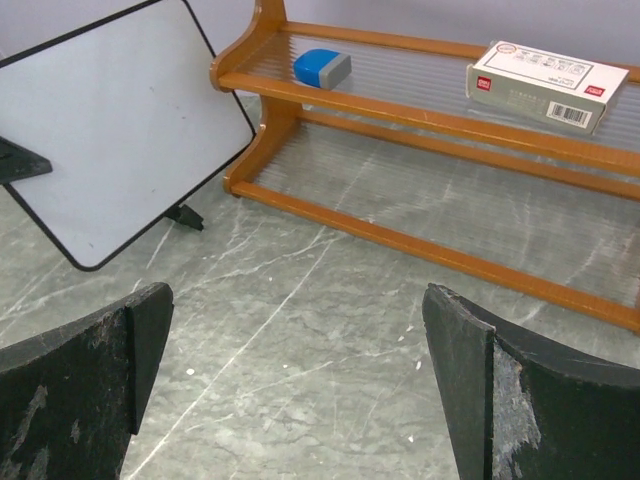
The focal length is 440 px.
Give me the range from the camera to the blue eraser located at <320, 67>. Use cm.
44.1

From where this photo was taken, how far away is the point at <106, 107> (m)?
0.461

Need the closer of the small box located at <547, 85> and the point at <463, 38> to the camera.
small box located at <547, 85>

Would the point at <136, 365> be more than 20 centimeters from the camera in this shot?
no

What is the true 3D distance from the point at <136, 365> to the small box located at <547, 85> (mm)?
371

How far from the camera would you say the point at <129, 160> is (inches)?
19.0

